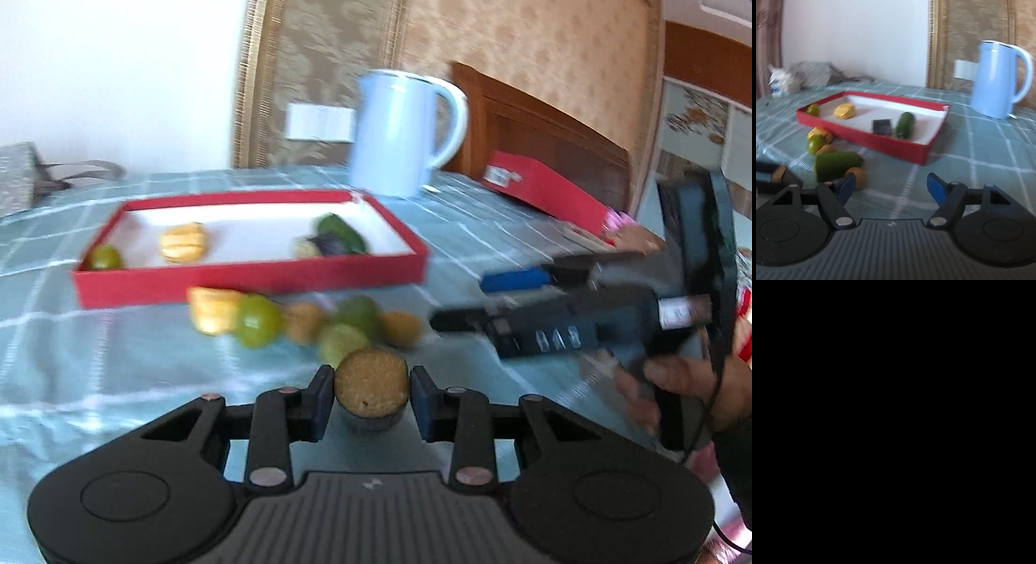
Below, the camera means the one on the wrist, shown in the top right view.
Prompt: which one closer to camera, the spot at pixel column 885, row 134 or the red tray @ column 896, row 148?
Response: The red tray @ column 896, row 148

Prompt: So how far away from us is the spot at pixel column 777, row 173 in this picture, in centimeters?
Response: Approx. 12.7 centimeters

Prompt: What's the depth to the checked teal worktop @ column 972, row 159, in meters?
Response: Approx. 0.243 meters

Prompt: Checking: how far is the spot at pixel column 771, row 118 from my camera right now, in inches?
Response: Approx. 14.7 inches

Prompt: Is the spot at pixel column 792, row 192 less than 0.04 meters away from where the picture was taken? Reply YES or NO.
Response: NO

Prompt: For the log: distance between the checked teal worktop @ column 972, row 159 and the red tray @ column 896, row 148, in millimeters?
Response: Approx. 127 millimeters

